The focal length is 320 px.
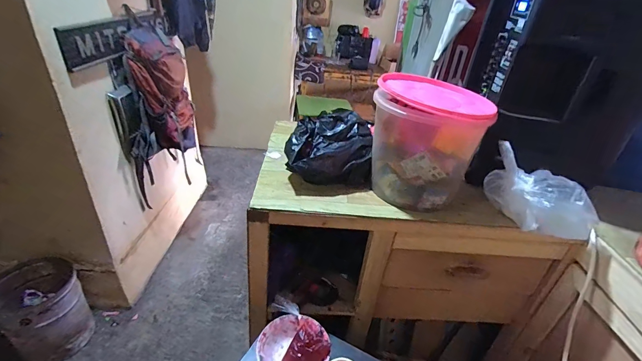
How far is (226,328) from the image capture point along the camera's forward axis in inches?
65.21

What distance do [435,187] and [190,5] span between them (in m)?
2.083

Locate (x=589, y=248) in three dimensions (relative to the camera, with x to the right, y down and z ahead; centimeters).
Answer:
(61.5, 15.5, 74.4)

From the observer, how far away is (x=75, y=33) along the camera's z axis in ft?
3.976

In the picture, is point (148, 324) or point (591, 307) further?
point (148, 324)

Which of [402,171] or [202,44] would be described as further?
[202,44]

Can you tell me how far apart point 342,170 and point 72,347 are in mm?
1581

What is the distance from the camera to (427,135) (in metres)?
0.664

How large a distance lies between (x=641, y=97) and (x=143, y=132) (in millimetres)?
1777

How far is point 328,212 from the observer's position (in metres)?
0.729

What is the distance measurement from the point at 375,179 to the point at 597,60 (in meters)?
0.512

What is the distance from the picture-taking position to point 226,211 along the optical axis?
239.6cm

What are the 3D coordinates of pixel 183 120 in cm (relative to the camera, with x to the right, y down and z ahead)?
(-73.0, -31.8, 172.9)

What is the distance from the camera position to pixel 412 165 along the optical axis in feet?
2.282

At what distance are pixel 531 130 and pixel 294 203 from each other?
0.584 metres

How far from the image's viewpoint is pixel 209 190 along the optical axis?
266.2 cm

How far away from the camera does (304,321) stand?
0.752m

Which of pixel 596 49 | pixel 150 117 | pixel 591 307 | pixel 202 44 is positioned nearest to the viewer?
pixel 596 49

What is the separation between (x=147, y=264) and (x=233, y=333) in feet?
2.114

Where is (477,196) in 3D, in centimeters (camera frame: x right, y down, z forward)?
(43.7, 4.5, 90.8)

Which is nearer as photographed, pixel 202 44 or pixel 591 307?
pixel 591 307

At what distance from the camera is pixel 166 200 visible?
6.676 ft

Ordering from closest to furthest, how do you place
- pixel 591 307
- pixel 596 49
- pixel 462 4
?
pixel 596 49, pixel 591 307, pixel 462 4
